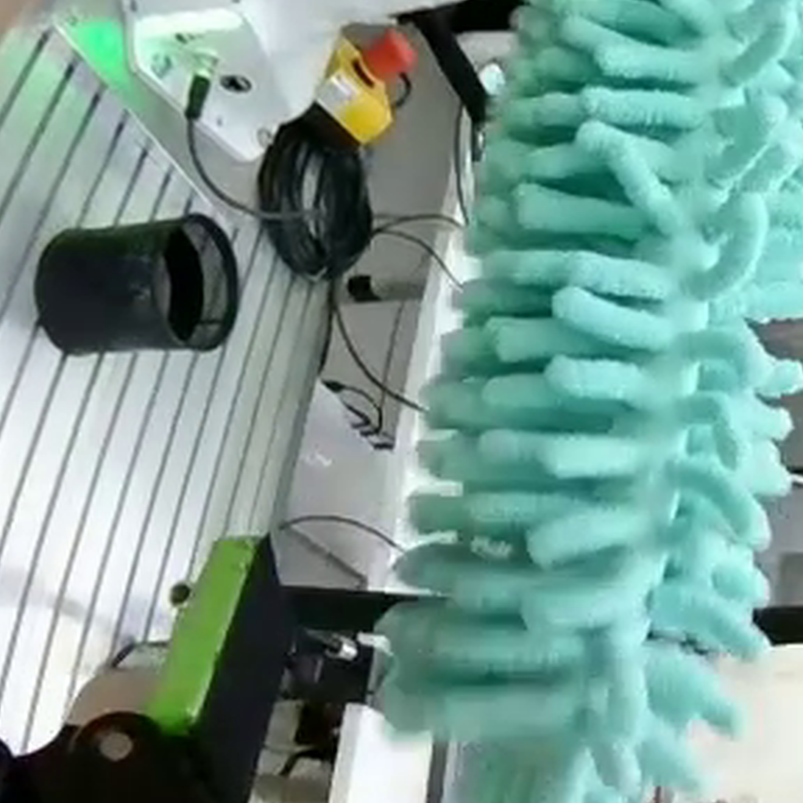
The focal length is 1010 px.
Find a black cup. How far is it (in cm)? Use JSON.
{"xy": [143, 285], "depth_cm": 55.7}
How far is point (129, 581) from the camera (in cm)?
63.0
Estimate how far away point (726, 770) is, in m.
1.31
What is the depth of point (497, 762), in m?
0.18
